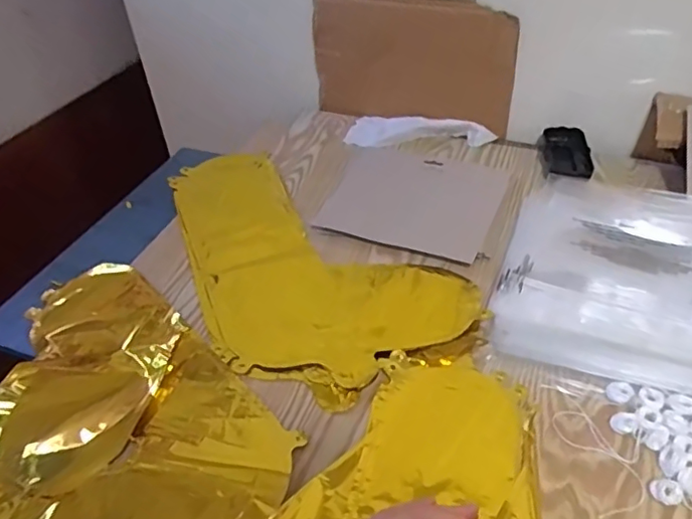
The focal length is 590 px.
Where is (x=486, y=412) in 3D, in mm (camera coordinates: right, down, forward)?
(117, 128, 495)

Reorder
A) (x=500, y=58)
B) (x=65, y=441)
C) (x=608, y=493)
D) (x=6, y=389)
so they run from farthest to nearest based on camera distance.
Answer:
(x=500, y=58)
(x=6, y=389)
(x=65, y=441)
(x=608, y=493)

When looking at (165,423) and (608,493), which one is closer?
(608,493)

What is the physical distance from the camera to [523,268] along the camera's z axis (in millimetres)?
604

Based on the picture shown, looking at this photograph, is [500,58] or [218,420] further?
[500,58]

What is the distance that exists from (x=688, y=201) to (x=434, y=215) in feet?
0.930

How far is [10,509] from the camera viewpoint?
45.0cm

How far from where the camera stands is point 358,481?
45.3cm

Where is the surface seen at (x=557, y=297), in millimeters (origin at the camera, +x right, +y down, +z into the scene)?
(206, 37, 576)

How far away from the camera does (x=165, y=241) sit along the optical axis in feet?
2.280

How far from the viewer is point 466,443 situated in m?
0.475

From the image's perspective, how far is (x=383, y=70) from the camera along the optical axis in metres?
0.871

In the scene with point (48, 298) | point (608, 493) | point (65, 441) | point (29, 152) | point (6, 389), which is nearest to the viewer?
point (608, 493)

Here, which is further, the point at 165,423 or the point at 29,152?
the point at 29,152

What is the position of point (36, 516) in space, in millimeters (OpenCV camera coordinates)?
(-234, 195, 448)

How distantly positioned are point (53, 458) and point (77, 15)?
3.198 ft

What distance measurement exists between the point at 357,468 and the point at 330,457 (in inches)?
0.95

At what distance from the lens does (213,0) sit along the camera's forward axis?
3.561 feet

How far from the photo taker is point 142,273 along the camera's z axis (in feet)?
2.182

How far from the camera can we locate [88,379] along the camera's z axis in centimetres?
51.9

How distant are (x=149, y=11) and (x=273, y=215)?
55.7cm

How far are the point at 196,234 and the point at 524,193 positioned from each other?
0.398m

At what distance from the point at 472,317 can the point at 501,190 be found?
23.6cm
